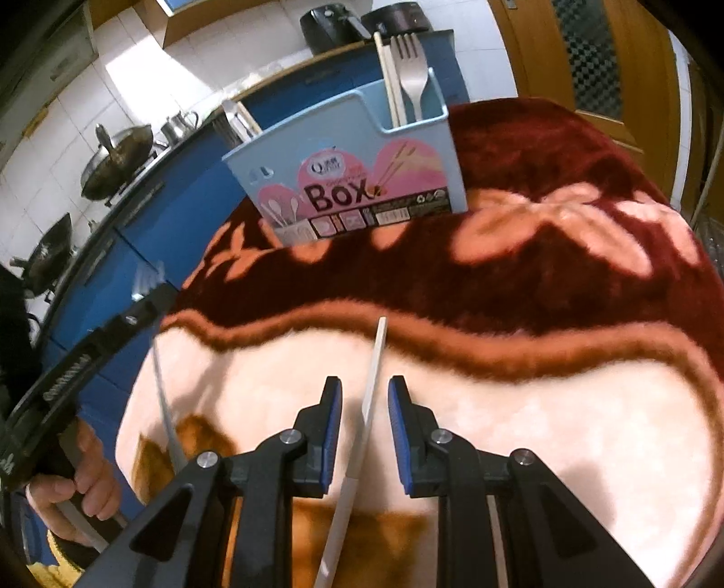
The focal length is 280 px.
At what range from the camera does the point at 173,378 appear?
0.736 feet

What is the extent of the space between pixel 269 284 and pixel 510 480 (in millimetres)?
224

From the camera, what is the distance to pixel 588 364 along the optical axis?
95mm

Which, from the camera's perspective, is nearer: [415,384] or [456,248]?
[415,384]

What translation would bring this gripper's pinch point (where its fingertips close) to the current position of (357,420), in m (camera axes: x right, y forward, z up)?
(-0.004, 0.002, -0.017)

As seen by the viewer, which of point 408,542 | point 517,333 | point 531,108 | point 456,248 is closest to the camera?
point 408,542

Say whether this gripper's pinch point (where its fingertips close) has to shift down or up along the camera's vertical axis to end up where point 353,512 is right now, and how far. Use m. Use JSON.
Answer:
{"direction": "down", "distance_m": 0.055}

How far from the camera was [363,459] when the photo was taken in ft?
0.387

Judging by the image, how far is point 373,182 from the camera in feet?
0.624

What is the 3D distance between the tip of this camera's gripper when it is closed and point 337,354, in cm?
3.7

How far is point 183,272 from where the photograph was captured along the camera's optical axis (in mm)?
643

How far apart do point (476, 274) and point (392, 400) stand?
92 mm

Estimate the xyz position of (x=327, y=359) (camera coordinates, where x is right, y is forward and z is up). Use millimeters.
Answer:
(-20, 161, -27)

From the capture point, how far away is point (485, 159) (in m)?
0.220

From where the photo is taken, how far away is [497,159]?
213 millimetres

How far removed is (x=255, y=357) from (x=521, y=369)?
17.1 cm

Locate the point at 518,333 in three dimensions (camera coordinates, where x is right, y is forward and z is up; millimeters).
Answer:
(76, 121, -10)

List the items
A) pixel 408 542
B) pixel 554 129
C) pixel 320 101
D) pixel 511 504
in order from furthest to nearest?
pixel 320 101
pixel 554 129
pixel 408 542
pixel 511 504

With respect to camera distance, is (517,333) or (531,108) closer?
(517,333)

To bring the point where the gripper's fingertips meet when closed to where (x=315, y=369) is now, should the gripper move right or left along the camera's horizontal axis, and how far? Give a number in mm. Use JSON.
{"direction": "left", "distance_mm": 29}

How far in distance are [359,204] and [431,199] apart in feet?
0.185

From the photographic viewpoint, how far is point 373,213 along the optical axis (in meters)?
0.212

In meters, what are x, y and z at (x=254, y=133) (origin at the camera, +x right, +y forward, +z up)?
(-0.106, 0.217, 0.179)

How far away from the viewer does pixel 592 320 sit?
0.344ft

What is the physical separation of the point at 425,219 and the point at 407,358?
11.5 cm

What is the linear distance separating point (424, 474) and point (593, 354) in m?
0.099

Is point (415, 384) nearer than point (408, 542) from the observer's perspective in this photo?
No
